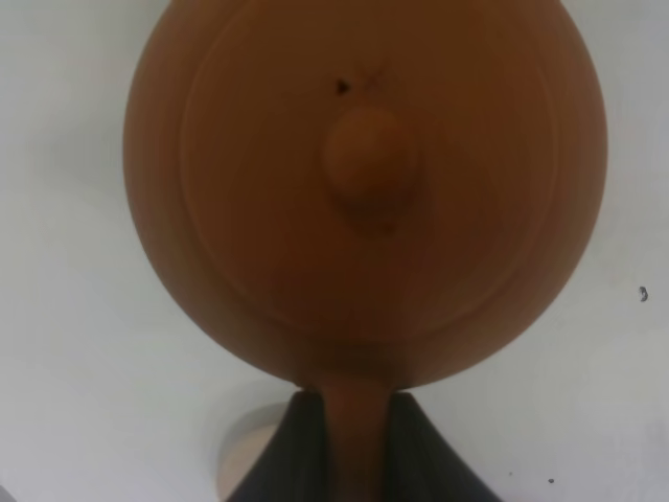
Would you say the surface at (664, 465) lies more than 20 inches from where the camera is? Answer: No
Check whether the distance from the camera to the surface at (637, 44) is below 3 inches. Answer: No
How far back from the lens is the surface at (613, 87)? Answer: 6.9 inches
